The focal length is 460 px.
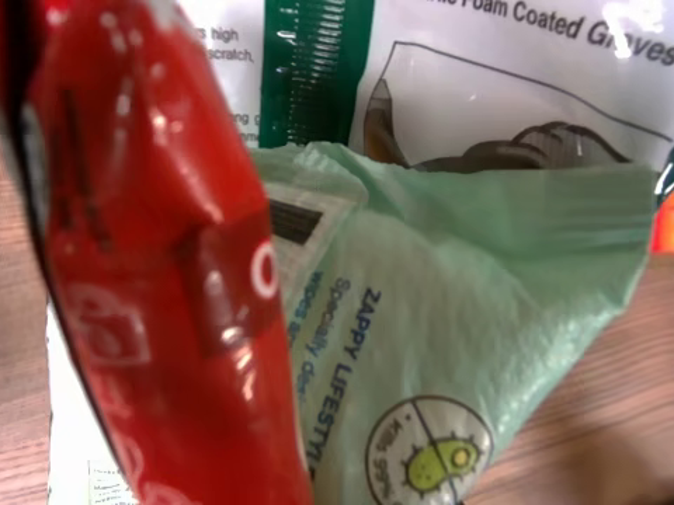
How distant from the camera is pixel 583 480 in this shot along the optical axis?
0.416m

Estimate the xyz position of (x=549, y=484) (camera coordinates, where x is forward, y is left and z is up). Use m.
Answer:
(0.404, -0.186, -0.204)

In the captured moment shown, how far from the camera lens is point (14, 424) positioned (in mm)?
260

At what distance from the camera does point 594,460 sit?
41.8 centimetres

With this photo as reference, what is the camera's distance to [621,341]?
41.1 cm

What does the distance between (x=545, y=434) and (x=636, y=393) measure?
0.103 m

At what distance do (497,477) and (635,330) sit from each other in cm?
17.9

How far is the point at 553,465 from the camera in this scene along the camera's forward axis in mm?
403

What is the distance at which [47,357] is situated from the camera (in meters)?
0.262

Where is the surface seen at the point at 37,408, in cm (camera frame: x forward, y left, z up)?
(26.3, 18.1, -9.4)

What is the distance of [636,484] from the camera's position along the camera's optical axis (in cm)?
44.0

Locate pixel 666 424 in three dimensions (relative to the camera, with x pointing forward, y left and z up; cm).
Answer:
(44.2, -31.1, -16.3)

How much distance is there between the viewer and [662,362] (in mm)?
430

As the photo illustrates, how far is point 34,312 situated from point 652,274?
1.582 ft

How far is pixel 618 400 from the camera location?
419mm
